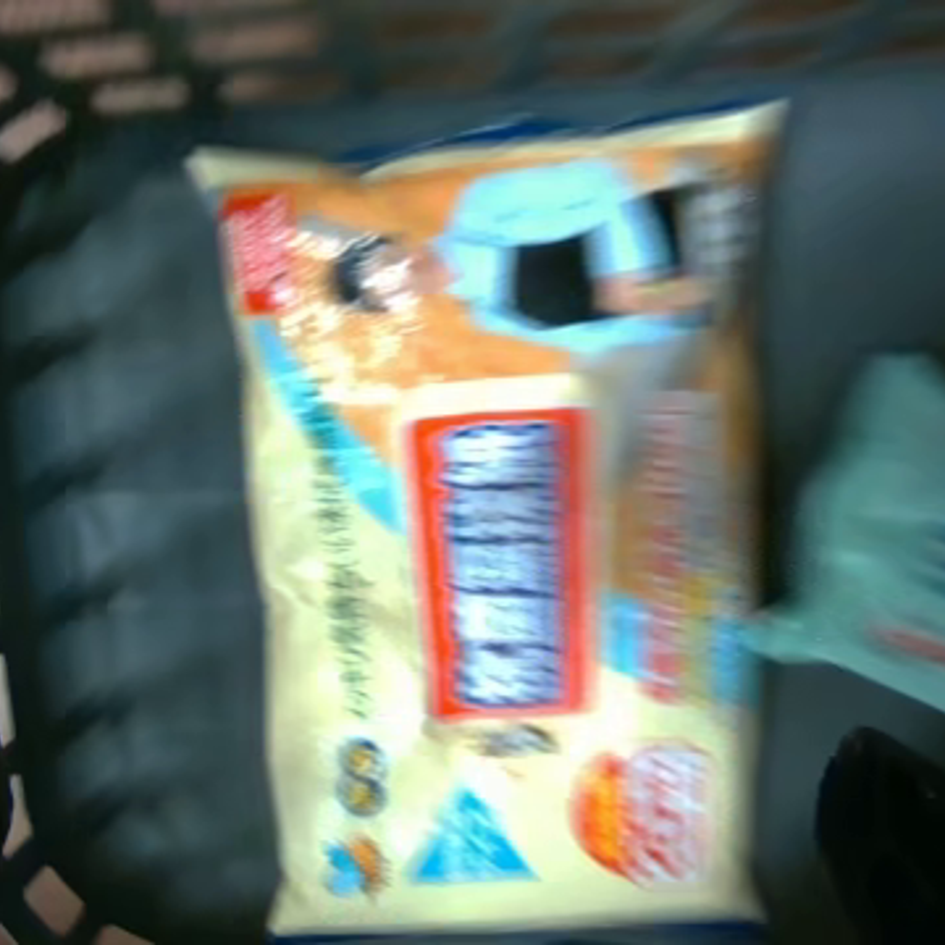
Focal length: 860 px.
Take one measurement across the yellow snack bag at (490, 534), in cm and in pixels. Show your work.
Physical size ~ 12.4 cm
Endpoints: (254, 553), (744, 514)
Size in the image = sqrt((744 - 254)**2 + (553 - 514)**2) = 492 px
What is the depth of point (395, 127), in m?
0.21
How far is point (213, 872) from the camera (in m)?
0.26
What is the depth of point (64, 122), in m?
0.20
